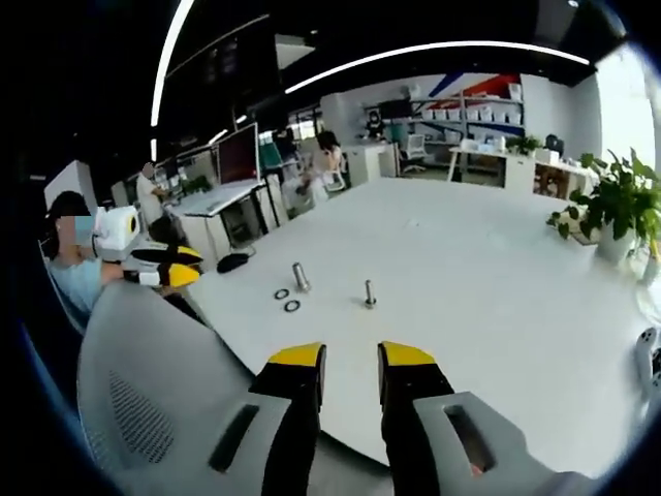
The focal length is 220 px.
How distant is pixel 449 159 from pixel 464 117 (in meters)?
1.19

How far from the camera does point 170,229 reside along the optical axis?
2374mm

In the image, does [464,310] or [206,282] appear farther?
[206,282]

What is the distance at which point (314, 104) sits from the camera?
6.01m

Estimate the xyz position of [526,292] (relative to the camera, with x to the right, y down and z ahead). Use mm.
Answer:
(366, 93, 322)

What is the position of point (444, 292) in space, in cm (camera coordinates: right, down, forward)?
(19.2, 8.9, 38.5)

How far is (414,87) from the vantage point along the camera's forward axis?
4404 mm

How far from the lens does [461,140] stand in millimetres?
4278

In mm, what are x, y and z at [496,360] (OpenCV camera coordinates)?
(225, 169, 235)

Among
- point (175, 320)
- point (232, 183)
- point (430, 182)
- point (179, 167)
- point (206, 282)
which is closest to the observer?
point (175, 320)

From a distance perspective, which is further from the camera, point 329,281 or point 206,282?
point 206,282

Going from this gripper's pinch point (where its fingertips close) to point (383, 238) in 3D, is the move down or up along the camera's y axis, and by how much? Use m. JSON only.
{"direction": "up", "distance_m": 0.080}

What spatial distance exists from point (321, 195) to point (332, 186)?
223 mm

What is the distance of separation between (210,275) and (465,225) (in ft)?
2.65

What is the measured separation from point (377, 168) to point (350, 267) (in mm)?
3618

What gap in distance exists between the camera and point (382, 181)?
3.982 ft

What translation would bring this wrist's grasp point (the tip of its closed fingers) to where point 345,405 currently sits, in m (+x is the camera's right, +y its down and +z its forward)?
(-0.011, 0.154, 0.105)

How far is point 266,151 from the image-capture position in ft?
6.23

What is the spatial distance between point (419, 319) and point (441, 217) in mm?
445

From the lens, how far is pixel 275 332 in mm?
368

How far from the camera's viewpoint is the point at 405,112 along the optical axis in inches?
137.14

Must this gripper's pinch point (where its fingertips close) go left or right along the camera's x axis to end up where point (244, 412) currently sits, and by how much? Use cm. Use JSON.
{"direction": "left", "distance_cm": 4.3}

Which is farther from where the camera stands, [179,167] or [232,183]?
[179,167]

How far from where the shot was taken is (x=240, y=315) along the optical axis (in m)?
0.42

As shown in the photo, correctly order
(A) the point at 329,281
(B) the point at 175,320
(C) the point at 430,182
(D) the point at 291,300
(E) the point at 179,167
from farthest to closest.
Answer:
1. (E) the point at 179,167
2. (C) the point at 430,182
3. (A) the point at 329,281
4. (D) the point at 291,300
5. (B) the point at 175,320

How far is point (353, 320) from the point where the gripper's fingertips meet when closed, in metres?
0.25

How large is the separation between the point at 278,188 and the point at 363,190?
155.5 centimetres
